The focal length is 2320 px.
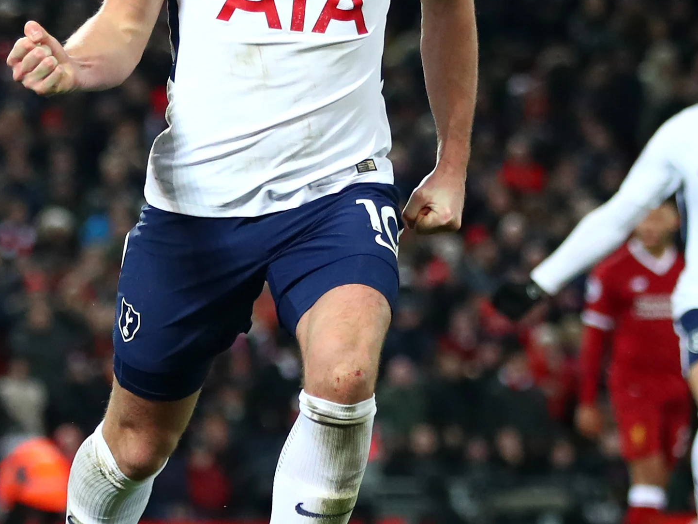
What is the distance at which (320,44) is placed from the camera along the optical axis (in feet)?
20.1

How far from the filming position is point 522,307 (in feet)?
33.9

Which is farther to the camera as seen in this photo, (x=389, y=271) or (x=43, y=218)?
(x=43, y=218)

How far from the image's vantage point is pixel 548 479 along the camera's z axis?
868 inches

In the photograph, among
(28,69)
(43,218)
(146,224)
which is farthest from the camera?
(43,218)

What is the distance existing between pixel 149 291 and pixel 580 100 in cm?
1984

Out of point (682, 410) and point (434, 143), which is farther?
point (434, 143)

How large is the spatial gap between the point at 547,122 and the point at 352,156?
19.7 metres

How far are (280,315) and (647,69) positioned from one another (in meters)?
20.7

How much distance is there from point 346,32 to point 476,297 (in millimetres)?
16622

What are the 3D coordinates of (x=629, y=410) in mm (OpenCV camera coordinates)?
(1903, 1005, 15857)

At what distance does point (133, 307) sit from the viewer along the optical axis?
20.4 ft

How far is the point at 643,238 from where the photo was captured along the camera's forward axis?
1604 centimetres

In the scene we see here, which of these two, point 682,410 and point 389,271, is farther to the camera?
point 682,410

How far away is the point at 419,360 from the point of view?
72.4ft

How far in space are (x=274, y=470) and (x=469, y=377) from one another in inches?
118

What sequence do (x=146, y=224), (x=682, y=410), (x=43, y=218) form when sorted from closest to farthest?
(x=146, y=224)
(x=682, y=410)
(x=43, y=218)

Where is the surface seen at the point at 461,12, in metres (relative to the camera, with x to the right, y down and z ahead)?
(0.32, -0.70, 6.55)

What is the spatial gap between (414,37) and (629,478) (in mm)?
7368

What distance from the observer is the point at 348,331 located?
584 cm

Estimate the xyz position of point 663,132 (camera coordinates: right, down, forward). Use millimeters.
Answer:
(1588, -653, 11744)

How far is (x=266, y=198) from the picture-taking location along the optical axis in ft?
20.0

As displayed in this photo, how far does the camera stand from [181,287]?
617 cm
